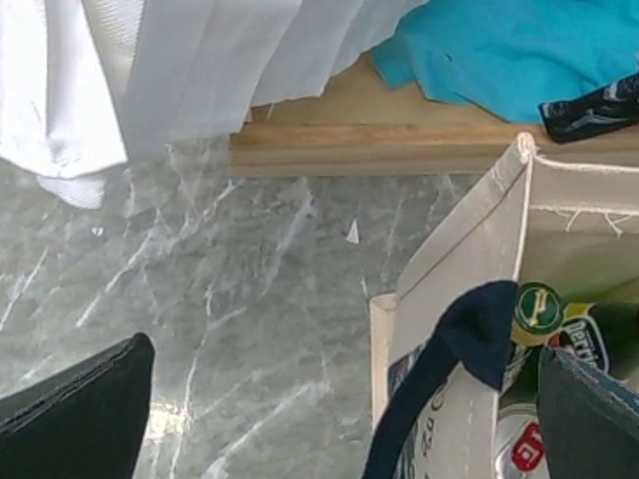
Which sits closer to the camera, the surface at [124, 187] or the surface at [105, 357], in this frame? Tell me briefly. The surface at [105, 357] is closer to the camera.
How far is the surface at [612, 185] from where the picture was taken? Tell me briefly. Estimated at 25.4 cm.
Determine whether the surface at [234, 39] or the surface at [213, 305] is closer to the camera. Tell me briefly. The surface at [234, 39] is nearer.
